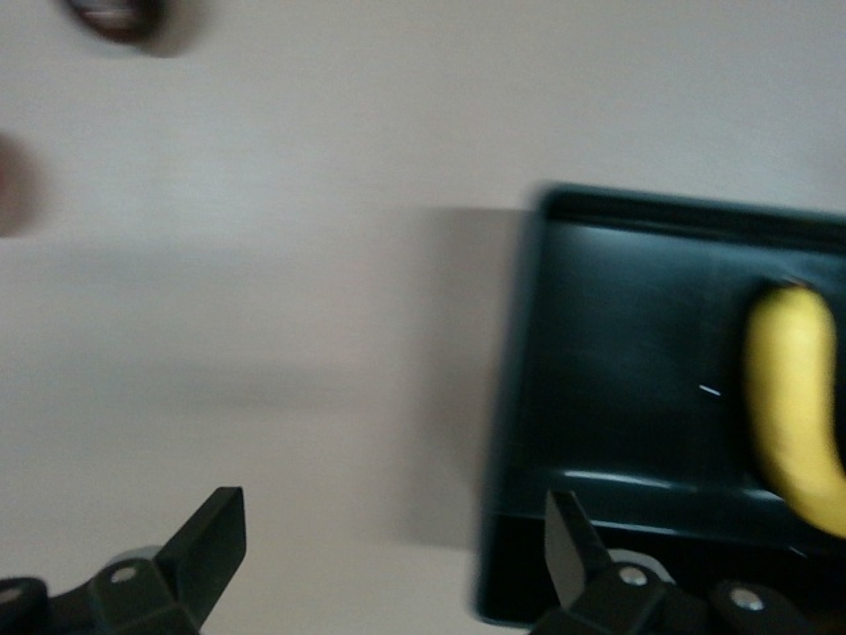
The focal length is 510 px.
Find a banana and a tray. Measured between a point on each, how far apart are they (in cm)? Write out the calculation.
Banana: at (793, 410), depth ≈ 31.7 cm
Tray: at (621, 384), depth ≈ 36.0 cm
Offset across the image ≈ 9.2 cm
Depth offset = 36.0 - 31.7 = 4.3 cm
Straight-line distance = √(offset across the image² + depth offset²) = √(9.2² + 4.3²) = 10.2 cm
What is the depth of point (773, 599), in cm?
9.5
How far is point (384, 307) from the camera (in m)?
0.359
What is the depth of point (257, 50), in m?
0.329
